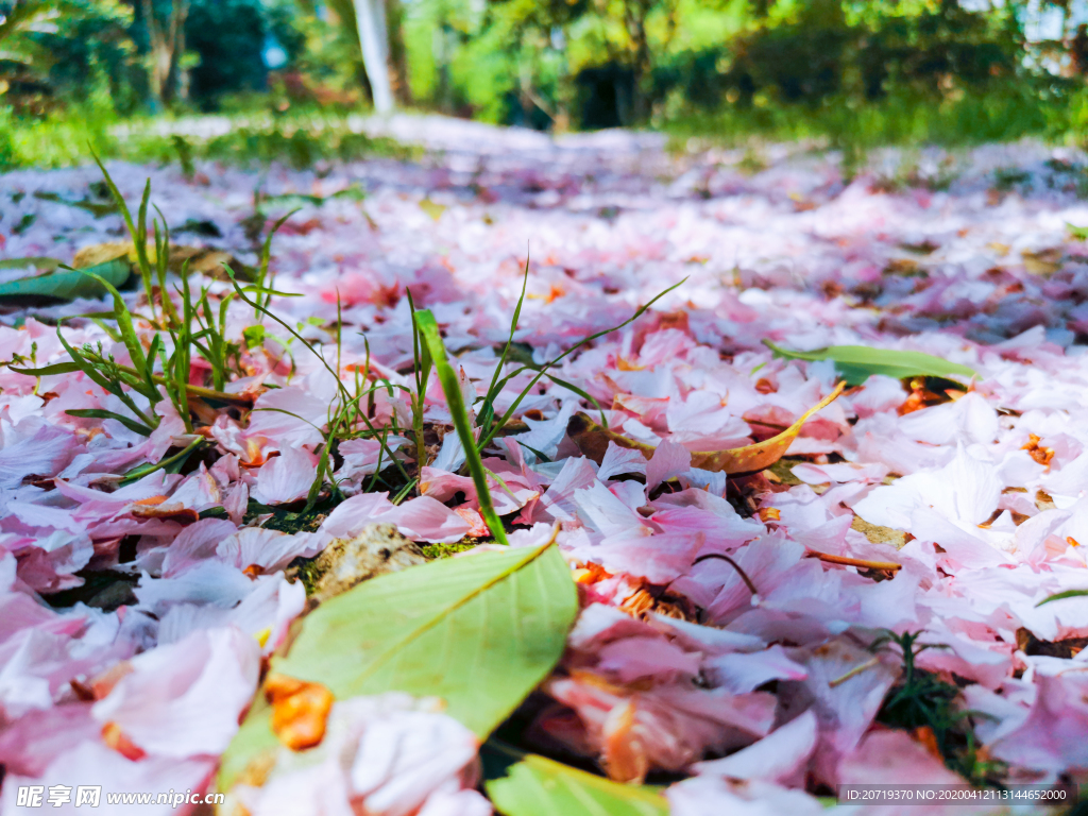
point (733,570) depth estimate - 18.4 centimeters
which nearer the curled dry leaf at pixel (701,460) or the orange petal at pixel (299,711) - the orange petal
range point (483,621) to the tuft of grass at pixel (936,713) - 9.0 centimeters
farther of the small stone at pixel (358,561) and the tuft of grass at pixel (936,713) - the small stone
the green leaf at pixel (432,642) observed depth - 15.0 centimeters
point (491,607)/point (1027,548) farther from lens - point (1027,548)
